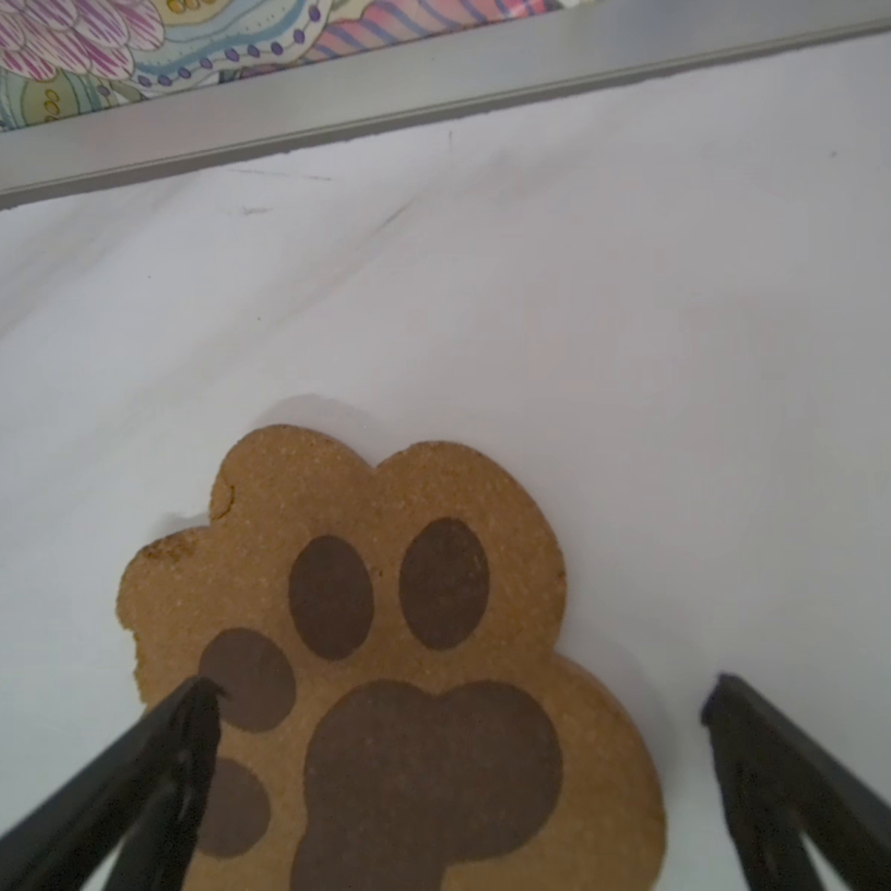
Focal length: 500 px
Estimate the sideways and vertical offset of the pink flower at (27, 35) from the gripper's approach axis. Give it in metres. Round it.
Left: 0.13 m / up: 0.12 m.
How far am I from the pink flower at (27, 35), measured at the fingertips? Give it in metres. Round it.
~0.21 m.
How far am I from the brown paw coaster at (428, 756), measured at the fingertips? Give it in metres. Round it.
~0.02 m.
